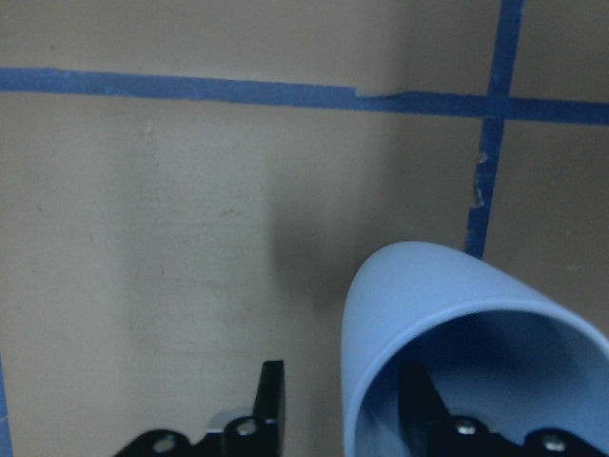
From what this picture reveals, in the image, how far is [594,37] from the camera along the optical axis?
0.631 ft

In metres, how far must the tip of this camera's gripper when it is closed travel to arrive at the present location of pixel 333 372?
0.071

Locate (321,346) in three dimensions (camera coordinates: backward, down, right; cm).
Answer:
(-22.6, 5.9, 0.7)

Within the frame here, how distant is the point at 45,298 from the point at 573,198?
26.1 centimetres

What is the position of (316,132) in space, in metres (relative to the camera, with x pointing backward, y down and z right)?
(-0.201, -0.044, 0.004)

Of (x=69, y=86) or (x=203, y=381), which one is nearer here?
(x=69, y=86)

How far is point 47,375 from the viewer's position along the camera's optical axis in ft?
0.749

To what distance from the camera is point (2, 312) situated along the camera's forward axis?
22.0 centimetres

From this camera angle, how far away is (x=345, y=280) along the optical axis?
0.218m

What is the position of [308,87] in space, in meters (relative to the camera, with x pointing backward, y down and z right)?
(-0.196, -0.064, 0.001)

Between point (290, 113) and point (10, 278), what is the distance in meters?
0.158

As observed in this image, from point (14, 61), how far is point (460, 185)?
8.15 inches

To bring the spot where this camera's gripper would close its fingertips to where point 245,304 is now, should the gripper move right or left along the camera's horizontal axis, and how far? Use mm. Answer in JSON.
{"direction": "left", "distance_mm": 43}

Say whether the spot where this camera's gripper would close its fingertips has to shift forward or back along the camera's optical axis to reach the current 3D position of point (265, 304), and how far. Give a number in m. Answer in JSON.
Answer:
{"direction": "forward", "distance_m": 0.060}

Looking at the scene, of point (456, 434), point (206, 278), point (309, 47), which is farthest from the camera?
point (206, 278)

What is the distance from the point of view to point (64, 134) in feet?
0.655

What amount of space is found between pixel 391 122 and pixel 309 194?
0.050 metres

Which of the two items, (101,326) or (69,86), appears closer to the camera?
(69,86)

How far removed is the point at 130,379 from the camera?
229 mm

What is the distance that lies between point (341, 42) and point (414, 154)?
0.059 meters

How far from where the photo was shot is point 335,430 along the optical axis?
238mm

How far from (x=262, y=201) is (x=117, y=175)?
0.068 metres

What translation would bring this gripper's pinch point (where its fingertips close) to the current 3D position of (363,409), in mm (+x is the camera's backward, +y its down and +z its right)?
(5, 6, 8)

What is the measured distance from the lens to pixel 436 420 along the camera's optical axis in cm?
11.7

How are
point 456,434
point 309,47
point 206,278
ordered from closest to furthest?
point 456,434 < point 309,47 < point 206,278

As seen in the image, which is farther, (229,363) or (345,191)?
(229,363)

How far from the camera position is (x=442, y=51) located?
0.634 feet
